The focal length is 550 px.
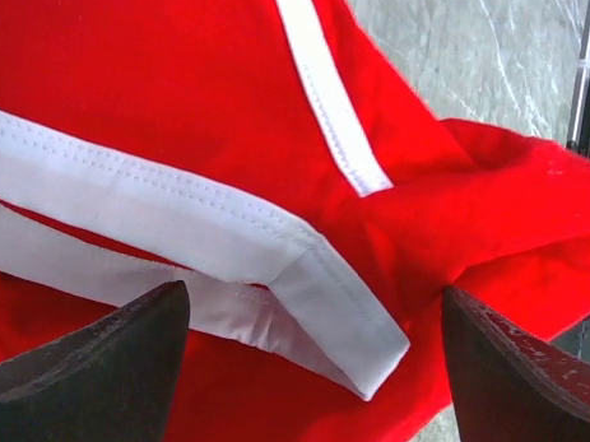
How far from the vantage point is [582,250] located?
0.151m

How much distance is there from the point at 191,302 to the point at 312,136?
0.061m

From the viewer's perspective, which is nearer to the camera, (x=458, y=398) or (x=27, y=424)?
(x=27, y=424)

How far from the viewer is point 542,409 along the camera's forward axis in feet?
0.245

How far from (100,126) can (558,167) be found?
0.371ft

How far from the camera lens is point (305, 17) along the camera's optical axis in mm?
129

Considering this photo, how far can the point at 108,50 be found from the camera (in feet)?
0.427

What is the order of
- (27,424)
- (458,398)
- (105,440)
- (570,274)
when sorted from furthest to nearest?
(570,274) > (458,398) > (105,440) > (27,424)

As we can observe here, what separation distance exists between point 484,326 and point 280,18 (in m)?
0.082

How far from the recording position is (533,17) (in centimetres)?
41.5

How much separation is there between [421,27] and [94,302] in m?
0.244

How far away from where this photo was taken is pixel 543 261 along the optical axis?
152 mm

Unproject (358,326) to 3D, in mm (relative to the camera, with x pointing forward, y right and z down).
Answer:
(133, 16, 26)

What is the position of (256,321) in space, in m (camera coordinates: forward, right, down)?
(0.157, -0.011, 0.029)

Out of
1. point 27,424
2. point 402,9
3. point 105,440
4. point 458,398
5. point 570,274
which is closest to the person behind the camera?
point 27,424

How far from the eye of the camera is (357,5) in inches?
11.05

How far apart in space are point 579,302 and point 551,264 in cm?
1.6

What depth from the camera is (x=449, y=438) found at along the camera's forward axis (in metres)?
0.313

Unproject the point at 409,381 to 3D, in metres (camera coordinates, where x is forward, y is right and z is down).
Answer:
(0.142, 0.030, 0.042)

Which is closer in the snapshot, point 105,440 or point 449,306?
point 105,440

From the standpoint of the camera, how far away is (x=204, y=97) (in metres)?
0.132

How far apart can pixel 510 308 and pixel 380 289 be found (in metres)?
0.046

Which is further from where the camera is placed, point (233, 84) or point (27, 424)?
point (233, 84)
